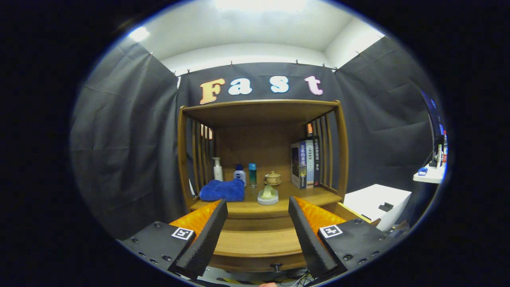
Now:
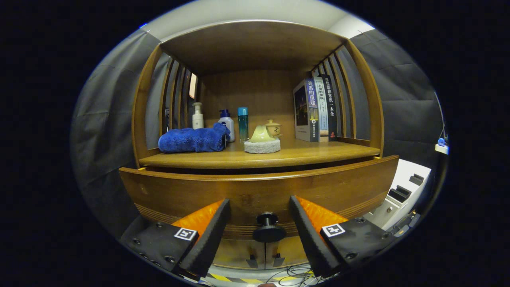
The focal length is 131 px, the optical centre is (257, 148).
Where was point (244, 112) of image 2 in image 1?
[253, 167]
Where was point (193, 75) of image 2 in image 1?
[208, 129]
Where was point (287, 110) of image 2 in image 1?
[285, 160]
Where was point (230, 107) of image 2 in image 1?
[241, 158]
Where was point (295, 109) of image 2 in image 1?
[291, 161]
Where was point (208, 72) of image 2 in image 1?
[222, 126]
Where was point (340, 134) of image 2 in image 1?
[321, 182]
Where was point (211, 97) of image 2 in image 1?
[226, 149]
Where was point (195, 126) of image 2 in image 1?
[217, 176]
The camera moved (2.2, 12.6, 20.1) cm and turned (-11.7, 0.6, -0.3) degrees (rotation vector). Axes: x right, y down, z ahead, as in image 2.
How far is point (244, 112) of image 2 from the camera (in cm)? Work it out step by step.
Match in image 1: (253, 167)
Lens distortion: too large to triangulate
Estimated depth: about 47.5 cm
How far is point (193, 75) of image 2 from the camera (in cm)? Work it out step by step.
Match in image 1: (208, 129)
Lens distortion: too large to triangulate
Estimated depth: about 45.0 cm
